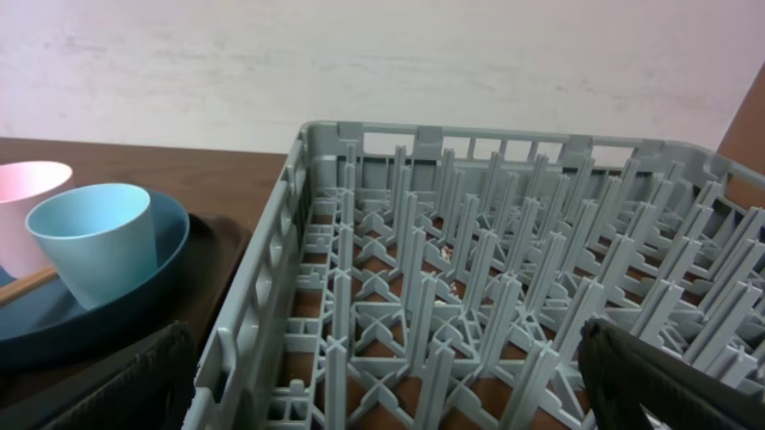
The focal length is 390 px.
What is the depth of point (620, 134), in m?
0.59
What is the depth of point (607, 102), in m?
0.57
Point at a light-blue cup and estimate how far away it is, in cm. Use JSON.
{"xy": [108, 263], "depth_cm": 27.4}
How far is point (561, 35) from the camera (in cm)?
52.1
